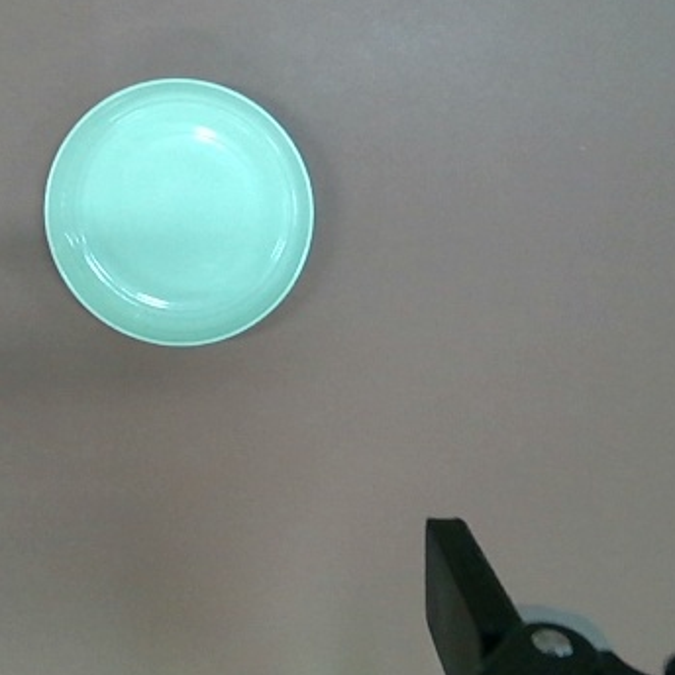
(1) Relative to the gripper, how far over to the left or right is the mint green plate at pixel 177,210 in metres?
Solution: 0.042 m to the left
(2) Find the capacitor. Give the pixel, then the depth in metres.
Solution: not found
